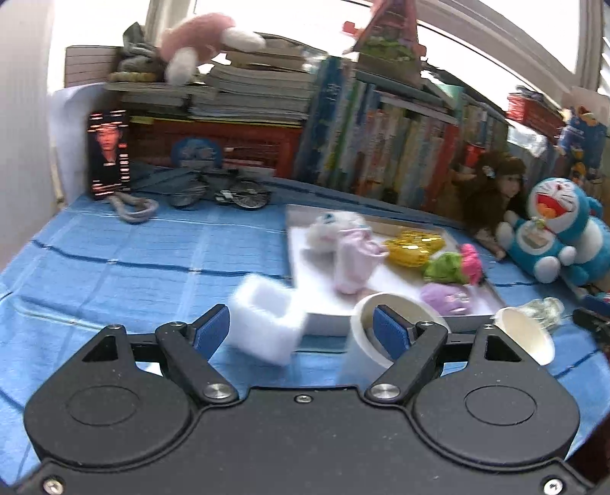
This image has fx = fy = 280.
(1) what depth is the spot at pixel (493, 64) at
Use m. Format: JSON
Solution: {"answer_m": 0.627}
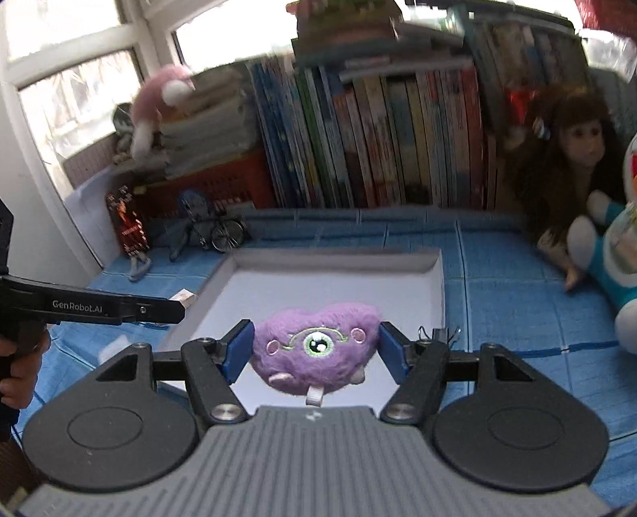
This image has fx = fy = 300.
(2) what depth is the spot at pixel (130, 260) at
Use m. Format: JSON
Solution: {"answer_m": 0.579}
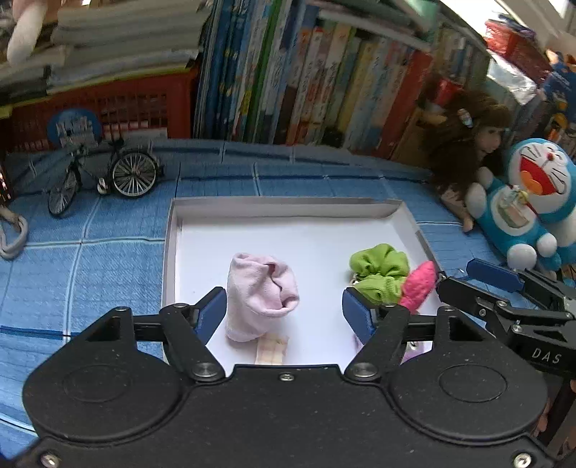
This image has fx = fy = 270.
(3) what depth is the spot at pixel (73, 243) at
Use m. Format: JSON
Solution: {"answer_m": 0.238}
